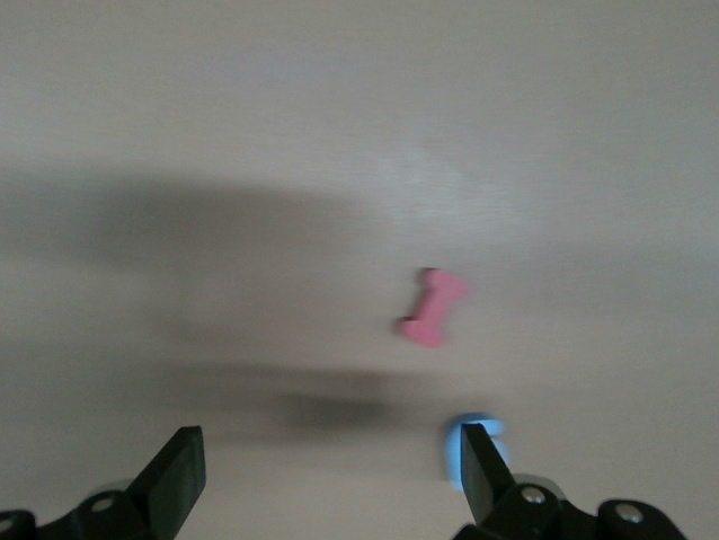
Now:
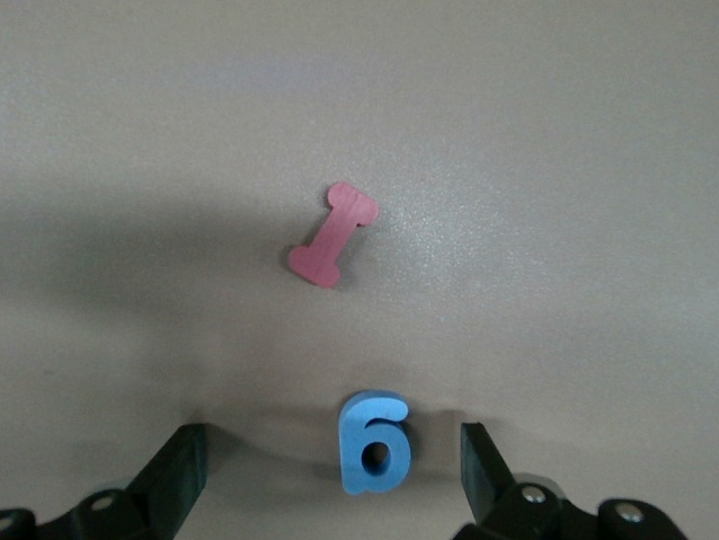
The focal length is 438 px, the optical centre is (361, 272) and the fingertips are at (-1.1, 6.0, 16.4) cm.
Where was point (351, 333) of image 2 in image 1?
[451, 376]
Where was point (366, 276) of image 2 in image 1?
[462, 336]
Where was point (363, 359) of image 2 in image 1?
[460, 393]
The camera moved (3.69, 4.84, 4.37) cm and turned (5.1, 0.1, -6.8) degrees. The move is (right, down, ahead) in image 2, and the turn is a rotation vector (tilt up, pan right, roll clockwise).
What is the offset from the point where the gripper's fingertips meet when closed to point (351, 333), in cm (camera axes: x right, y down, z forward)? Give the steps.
Same point in image 1: (451, 376)
Lens distortion: small
With the camera's turn undone = (451, 376) rotated by (-5.1, -0.1, 6.8) degrees = (437, 428)
Shift in y = 428 - 333 = 95 px
Pixels from centre = 428 - 272 = 156 px
Depth = (focal length * move down - pixels from centre * move ahead) / shift = (438 * 4.84 - 156 * 4.37) / 95 = (2119.92 - 681.72) / 95 = 1438.2 / 95 = 15.1 cm
Right of the camera = (x - centre x) * depth / focal length = (351 - 361) * 15.1 / 438 = -0.3 cm
Down from the camera = (y - centre y) * depth / focal length = (333 - 272) * 15.1 / 438 = 2.1 cm
From the fingertips = (right, down, depth) - fingertips = (-0.3, 2.1, 15.1) - (-1.1, 6.0, 16.4) = (0.8, -3.9, -1.3) cm
Between the fingers? no
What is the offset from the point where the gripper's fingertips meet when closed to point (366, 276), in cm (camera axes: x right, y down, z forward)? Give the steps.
Same point in image 1: (462, 336)
Lens distortion: small
With the camera's turn undone = (462, 336) rotated by (-5.1, -0.1, 6.8) degrees = (452, 388)
Shift in y = 388 - 276 = 112 px
Pixels from centre = 388 - 272 = 116 px
Depth = (focal length * move down - pixels from centre * move ahead) / shift = (438 * 4.84 - 116 * 4.37) / 112 = (2119.92 - 506.92) / 112 = 1613 / 112 = 14.4 cm
Right of the camera = (x - centre x) * depth / focal length = (366 - 361) * 14.4 / 438 = 0.2 cm
Down from the camera = (y - centre y) * depth / focal length = (276 - 272) * 14.4 / 438 = 0.1 cm
From the fingertips = (right, down, depth) - fingertips = (0.2, 0.1, 14.4) - (-1.1, 6.0, 16.4) = (1.3, -5.9, -2.0) cm
Between the fingers? no
